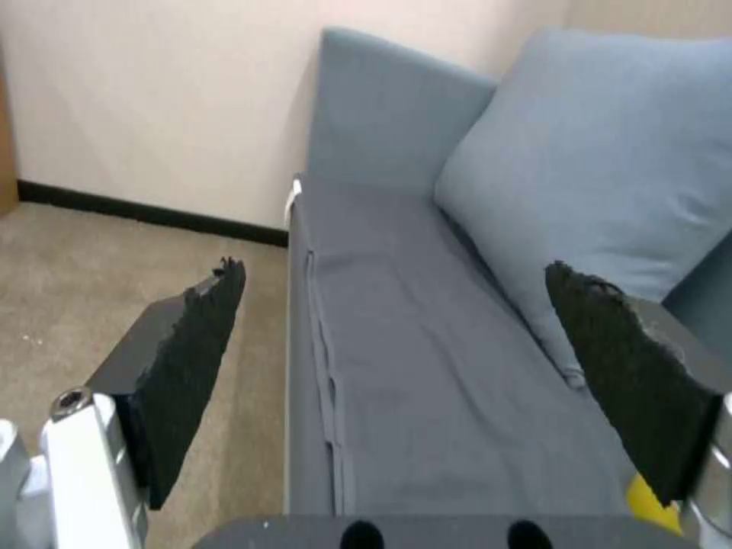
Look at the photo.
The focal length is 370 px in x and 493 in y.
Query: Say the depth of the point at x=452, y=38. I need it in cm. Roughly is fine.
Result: 121cm
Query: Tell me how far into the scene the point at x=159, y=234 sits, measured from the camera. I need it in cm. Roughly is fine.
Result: 121cm
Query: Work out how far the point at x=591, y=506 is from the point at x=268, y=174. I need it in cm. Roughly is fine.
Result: 113cm
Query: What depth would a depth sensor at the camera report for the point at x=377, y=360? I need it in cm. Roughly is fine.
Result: 50cm
